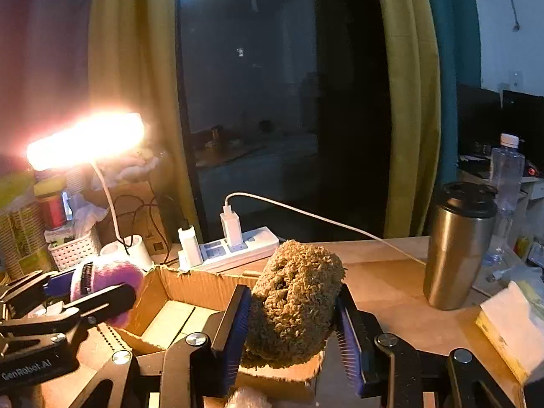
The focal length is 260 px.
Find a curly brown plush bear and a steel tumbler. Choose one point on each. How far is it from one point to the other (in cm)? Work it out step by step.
Curly brown plush bear: pixel (295, 292), depth ~ 10.3 cm
Steel tumbler: pixel (465, 212), depth ~ 23.7 cm
Difference in the image plane ~ 19.4 cm
Depth difference = 23.7 - 10.3 = 13.4 cm
Distance = sqrt(difference in the image plane**2 + depth difference**2) = sqrt(19.4**2 + 13.4**2) = 23.6 cm
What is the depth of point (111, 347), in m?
0.27
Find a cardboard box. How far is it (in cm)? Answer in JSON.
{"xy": [209, 292], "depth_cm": 33.7}
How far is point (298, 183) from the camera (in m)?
0.85
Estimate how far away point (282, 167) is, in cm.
81.6
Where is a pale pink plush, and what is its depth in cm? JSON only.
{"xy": [109, 271], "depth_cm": 13.8}
